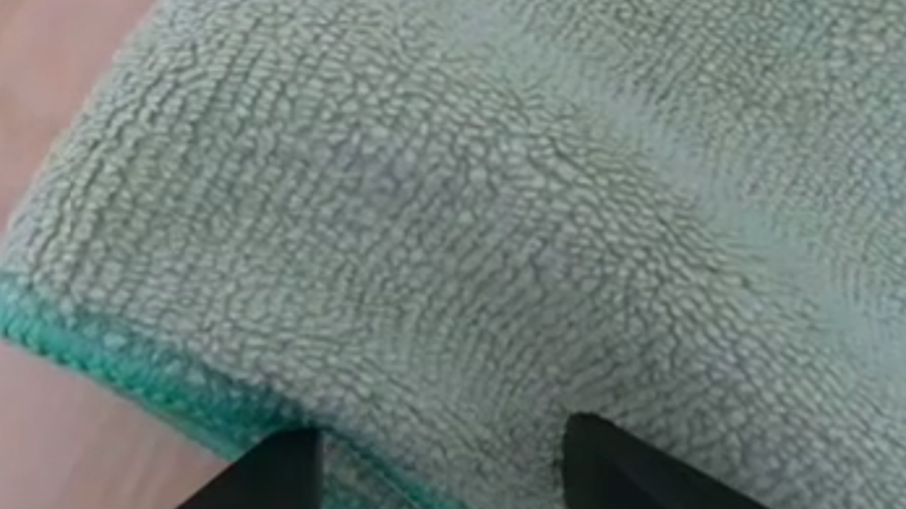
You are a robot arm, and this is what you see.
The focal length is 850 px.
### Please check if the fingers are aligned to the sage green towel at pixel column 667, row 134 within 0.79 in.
no

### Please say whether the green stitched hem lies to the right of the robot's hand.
no

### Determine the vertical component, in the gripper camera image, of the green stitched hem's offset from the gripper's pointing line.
up 0.2 in

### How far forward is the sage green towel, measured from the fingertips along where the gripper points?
approximately 0.8 in

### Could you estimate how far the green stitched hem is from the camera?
approximately 4.3 in

